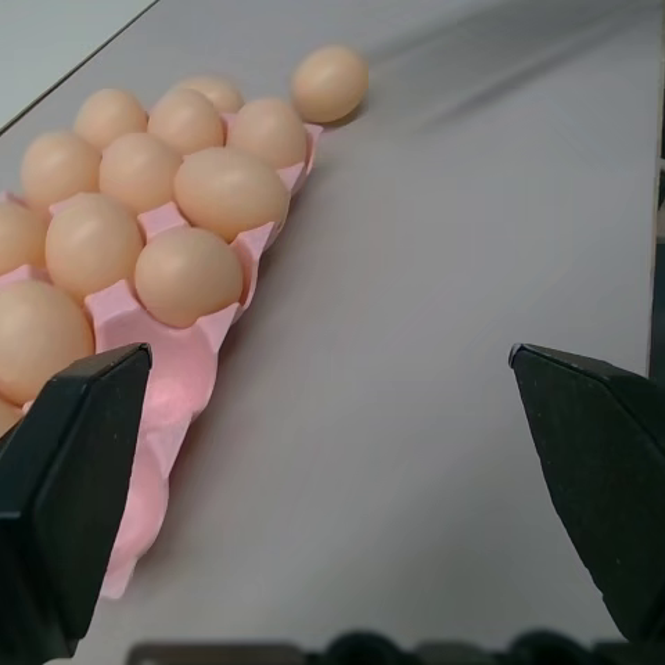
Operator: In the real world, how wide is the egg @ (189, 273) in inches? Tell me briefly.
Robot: Best guess: 1.5 in.
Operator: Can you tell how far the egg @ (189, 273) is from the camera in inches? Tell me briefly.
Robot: Maybe 7.5 in.
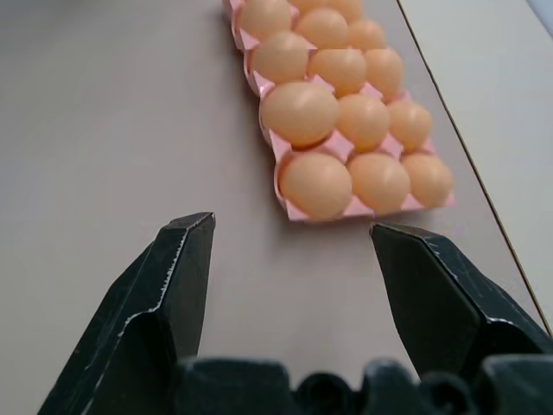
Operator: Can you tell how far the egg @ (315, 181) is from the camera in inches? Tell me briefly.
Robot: Maybe 7.5 in.
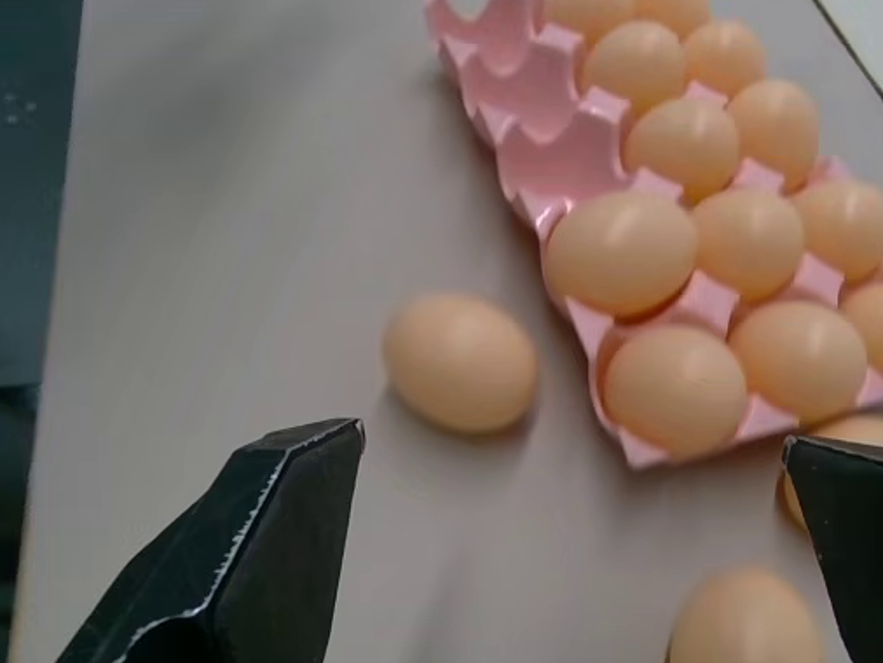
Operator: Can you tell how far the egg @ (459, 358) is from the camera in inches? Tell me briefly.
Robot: Maybe 7.8 in.
